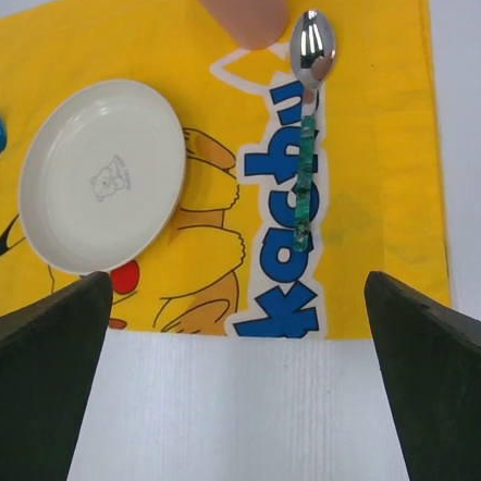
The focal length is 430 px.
Pushing the yellow cloth located at (140, 29) rightward: does that bring it nearer the image centre?
A) no
B) yes
B)
Mirror this picture across its horizontal midline: is the yellow cloth located at (140, 29) now left or right of centre?
A) left
B) right
A)
